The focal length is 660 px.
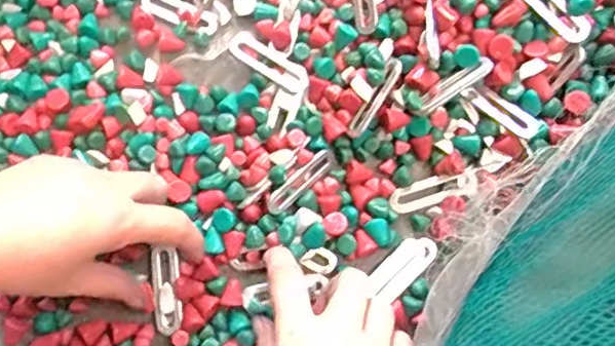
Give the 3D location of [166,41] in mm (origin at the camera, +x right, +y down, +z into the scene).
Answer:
(-93, -87, 431)

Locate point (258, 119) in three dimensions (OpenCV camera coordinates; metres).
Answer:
(-0.031, -0.034, 0.416)

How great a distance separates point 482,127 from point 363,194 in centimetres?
8.4

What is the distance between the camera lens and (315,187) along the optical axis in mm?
416

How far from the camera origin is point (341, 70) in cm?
42.0

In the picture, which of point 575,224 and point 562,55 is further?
point 562,55

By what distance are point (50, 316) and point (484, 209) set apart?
0.270 m

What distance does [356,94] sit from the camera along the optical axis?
412mm

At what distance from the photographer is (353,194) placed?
413mm

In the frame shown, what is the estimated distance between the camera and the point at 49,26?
0.432 meters

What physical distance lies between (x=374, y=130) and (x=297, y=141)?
50 mm

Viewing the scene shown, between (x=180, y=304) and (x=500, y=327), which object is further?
(x=180, y=304)

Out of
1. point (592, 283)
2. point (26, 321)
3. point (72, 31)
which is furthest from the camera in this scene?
point (72, 31)

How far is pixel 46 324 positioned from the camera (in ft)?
1.280

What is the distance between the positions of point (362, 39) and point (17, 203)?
0.224m

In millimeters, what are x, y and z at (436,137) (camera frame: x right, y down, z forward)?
(82, -23, 422)

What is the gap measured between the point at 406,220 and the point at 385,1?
13.8 cm

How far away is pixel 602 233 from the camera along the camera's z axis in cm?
32.6

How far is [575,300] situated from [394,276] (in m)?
0.113

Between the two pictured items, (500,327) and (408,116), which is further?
(408,116)

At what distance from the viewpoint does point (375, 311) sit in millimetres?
375

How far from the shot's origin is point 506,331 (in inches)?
13.02

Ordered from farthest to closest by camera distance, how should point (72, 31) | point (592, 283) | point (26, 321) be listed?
point (72, 31) → point (26, 321) → point (592, 283)
